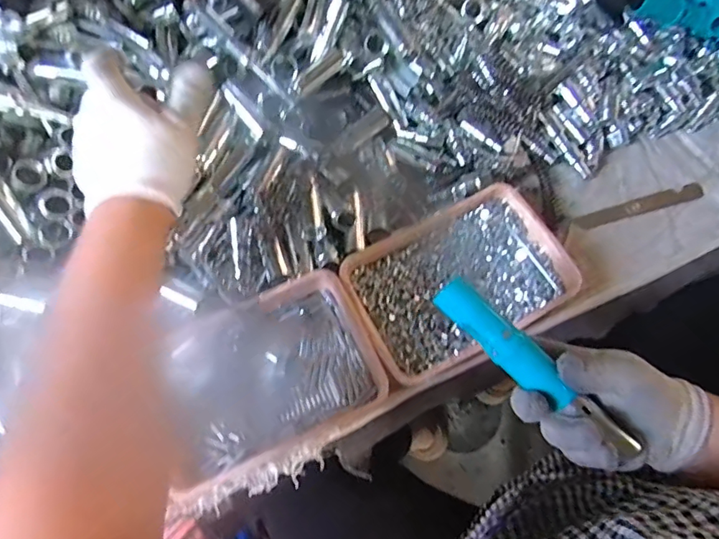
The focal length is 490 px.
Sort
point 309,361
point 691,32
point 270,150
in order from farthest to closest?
1. point 691,32
2. point 270,150
3. point 309,361

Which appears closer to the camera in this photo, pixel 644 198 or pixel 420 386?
pixel 420 386

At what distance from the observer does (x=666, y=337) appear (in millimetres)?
689

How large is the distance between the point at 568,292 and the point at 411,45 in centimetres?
29.3

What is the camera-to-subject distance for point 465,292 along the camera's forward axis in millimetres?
362

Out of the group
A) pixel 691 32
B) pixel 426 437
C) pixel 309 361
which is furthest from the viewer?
pixel 426 437

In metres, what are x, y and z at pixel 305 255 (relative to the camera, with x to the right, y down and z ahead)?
(-0.052, -0.014, 0.484)

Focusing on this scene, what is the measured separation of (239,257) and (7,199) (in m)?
0.201

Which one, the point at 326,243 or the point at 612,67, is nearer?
the point at 326,243

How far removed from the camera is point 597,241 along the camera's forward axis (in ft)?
1.672

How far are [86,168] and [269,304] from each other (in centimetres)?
19.2

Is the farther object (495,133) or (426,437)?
(426,437)

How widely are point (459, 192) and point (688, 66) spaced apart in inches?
12.09

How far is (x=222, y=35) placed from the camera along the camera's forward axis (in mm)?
484

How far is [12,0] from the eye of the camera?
0.439 m

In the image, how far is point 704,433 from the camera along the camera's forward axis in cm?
34.4

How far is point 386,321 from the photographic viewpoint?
0.470 m

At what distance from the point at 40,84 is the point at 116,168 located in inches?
8.48

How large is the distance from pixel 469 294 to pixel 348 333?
0.151 metres

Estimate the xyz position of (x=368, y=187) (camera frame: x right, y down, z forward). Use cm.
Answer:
(1.0, -8.8, 52.8)

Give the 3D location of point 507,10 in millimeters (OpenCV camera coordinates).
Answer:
(163, -286, 536)

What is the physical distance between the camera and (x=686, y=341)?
677 millimetres

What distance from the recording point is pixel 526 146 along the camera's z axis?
0.543 meters
